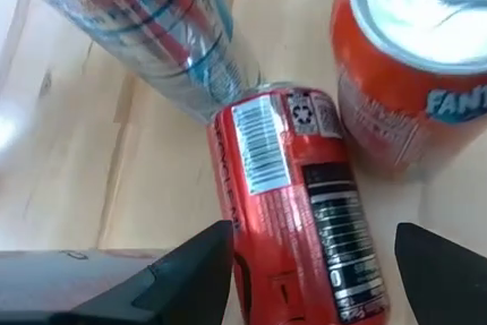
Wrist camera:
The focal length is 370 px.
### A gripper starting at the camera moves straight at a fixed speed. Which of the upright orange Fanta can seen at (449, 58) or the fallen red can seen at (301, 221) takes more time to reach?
The fallen red can.

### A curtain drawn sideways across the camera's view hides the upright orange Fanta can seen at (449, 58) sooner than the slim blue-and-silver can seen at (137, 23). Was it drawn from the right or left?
Right.

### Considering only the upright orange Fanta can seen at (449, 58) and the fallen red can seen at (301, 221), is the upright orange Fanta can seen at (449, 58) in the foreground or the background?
The foreground.

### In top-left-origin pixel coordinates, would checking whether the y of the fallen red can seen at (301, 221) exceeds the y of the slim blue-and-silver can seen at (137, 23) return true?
Yes.

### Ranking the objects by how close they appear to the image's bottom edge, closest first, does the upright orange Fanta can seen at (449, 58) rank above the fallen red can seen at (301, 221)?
No.

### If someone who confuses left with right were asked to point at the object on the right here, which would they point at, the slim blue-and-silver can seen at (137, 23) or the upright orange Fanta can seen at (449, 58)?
The slim blue-and-silver can.

